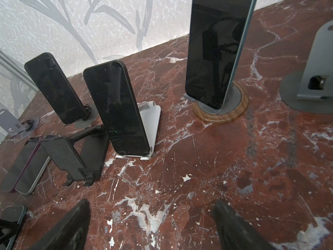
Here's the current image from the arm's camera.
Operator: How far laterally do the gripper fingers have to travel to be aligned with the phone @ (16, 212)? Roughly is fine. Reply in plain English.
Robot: The arm's lateral step to align the jaws with the phone @ (16, 212) is 28 centimetres left.
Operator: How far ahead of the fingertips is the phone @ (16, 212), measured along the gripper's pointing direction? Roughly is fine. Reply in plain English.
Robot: The remaining forward travel before the fingers are even with the phone @ (16, 212) is 13 centimetres.
